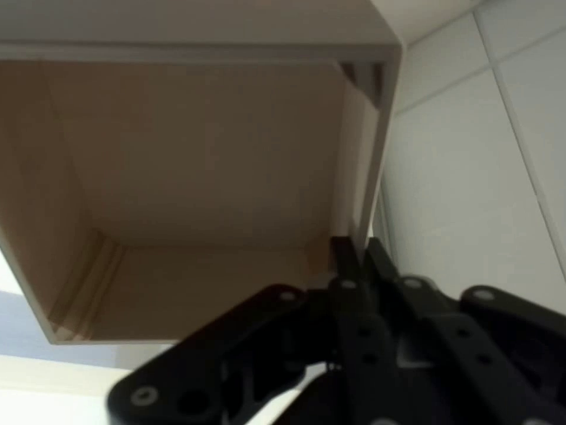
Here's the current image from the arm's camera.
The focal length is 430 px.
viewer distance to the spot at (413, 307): 0.114 metres
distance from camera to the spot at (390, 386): 0.078 metres
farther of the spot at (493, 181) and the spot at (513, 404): The spot at (493, 181)
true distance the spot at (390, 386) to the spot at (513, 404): 0.020 metres
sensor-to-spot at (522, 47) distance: 1.588 metres
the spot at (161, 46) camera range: 0.110 metres
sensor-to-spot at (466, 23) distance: 1.754 metres
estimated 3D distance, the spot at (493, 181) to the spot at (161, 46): 1.590 metres
